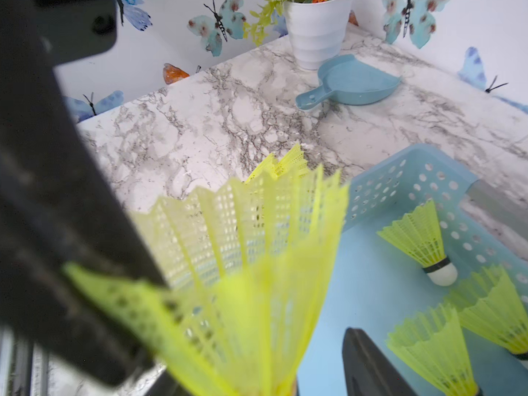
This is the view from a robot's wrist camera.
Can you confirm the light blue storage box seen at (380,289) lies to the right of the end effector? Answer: Yes.
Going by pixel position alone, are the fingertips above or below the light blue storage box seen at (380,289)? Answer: Below.
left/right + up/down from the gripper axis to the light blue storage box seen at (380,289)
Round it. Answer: 5 inches right, 4 inches down.
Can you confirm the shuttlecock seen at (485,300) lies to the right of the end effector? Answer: Yes.
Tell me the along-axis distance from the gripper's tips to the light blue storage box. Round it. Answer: About 5 inches.
